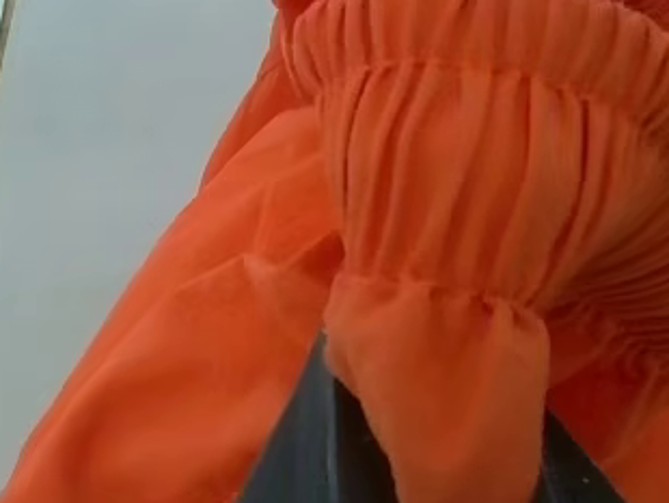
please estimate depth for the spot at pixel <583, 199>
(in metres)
0.064 metres.
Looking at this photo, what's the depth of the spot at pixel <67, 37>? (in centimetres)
41.5 centimetres.
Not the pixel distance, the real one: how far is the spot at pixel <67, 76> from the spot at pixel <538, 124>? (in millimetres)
369 millimetres.
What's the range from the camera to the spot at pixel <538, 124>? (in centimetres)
6.3 centimetres.
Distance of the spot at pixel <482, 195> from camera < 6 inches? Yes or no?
Yes.
